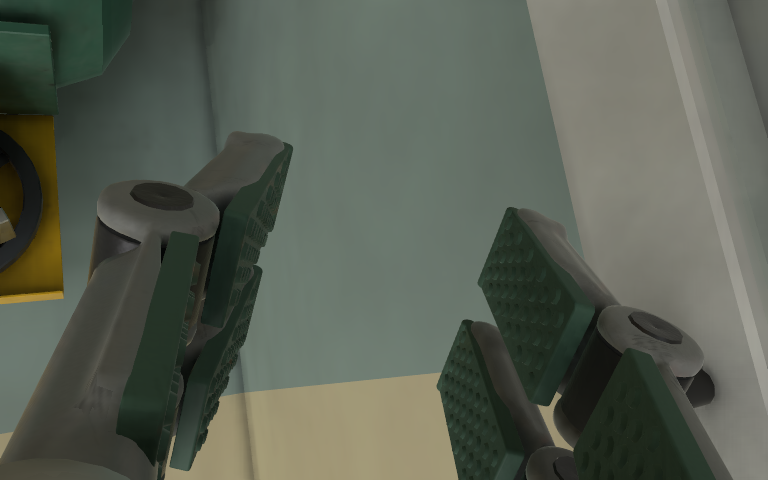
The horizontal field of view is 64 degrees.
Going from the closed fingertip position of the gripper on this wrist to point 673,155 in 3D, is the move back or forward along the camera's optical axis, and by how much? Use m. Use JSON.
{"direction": "forward", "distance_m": 0.052}

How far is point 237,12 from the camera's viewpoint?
1.30 m

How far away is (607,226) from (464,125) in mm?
383

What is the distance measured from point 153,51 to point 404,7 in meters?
1.11

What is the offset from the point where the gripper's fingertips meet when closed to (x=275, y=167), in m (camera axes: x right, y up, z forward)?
(-0.017, 0.028, -0.014)

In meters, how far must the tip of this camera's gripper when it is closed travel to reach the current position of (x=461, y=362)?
0.03

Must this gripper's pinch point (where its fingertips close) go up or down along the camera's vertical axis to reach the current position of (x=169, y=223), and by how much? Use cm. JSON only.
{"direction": "up", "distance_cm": 1.7}

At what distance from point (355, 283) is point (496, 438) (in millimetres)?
715

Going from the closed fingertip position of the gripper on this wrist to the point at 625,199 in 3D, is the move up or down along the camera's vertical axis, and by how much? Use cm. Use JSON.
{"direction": "up", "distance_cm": 2.8}

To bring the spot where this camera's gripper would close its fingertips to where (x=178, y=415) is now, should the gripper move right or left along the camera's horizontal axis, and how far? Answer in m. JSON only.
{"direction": "left", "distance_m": 0.035}

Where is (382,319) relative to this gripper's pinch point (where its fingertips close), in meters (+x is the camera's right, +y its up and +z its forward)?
(0.001, -0.083, 0.629)

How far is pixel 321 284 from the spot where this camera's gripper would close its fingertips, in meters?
0.82

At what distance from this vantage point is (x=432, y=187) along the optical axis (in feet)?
2.07

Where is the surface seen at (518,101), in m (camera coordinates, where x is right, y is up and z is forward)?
(0.110, 0.113, 0.502)

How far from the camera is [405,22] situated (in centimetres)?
66.2

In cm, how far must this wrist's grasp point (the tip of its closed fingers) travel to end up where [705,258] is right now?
10.3

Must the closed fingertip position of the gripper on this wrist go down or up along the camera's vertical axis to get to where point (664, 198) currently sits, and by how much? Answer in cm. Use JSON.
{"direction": "up", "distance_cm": 2.7}

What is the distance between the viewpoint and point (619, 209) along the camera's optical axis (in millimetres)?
199

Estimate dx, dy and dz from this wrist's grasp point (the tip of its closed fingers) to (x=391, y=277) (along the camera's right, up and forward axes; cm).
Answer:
(1.2, -3.0, 60.0)

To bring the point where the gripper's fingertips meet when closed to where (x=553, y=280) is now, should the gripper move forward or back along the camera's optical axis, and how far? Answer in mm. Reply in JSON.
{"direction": "back", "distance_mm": 22}
